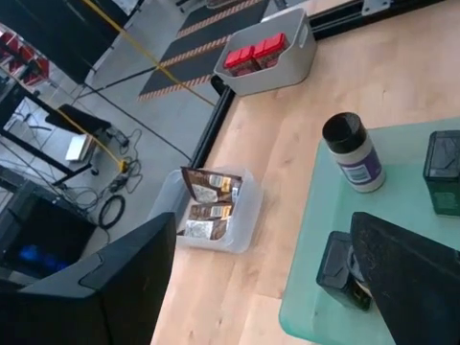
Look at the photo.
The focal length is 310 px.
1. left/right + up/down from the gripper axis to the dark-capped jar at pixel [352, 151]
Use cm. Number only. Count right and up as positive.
12.3, -3.9
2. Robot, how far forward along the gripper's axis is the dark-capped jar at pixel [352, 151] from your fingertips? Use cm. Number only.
24.0
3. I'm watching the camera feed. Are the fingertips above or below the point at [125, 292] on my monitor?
above
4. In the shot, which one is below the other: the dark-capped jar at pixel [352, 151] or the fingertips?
the fingertips
